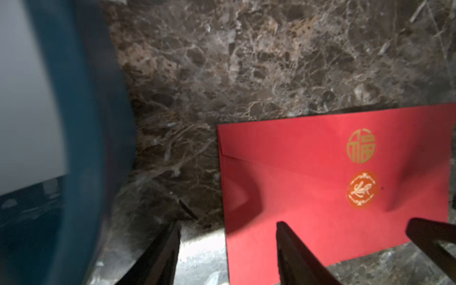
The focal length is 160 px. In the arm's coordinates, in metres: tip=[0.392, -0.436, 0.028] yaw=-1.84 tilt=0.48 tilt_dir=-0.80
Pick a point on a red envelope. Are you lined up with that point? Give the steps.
Red envelope: at (341, 175)
Going straight down, the gripper lands at: (221, 222)
Offset right in the picture ≈ 0.091 m
Offset up in the picture ≈ 0.022 m
Picture right, in the arm's axes = (cos(yaw), sin(yaw)) = (cos(-1.84), sin(-1.84)) = (-0.266, -0.964)
Picture up, in the arm's axes = (-sin(yaw), cos(yaw)) = (0.964, -0.266)
Move = offset right × picture right + offset up × picture up = 0.091 × (-0.266, -0.964) + 0.022 × (0.964, -0.266) = (-0.003, -0.094) m
Target = tip + move = (0.392, -0.436) + (-0.003, -0.094) = (0.389, -0.530) m
Distance to move = √((-0.003)² + (-0.094)²) = 0.094 m
Lined up (within 0.02 m)? 0.094 ≥ 0.02, so no
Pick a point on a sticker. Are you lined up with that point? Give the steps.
Sticker: at (361, 140)
Going straight down, the gripper lands at: (221, 222)
Offset right in the picture ≈ 0.109 m
Offset up in the picture ≈ 0.047 m
Picture right, in the arm's axes = (cos(yaw), sin(yaw)) = (cos(-1.84), sin(-1.84)) = (-0.266, -0.964)
Picture up, in the arm's axes = (-sin(yaw), cos(yaw)) = (0.964, -0.266)
Move = offset right × picture right + offset up × picture up = 0.109 × (-0.266, -0.964) + 0.047 × (0.964, -0.266) = (0.016, -0.118) m
Target = tip + move = (0.392, -0.436) + (0.016, -0.118) = (0.408, -0.554) m
Distance to move = √(0.016² + (-0.118)²) = 0.119 m
Lined up (within 0.02 m)? 0.119 ≥ 0.02, so no
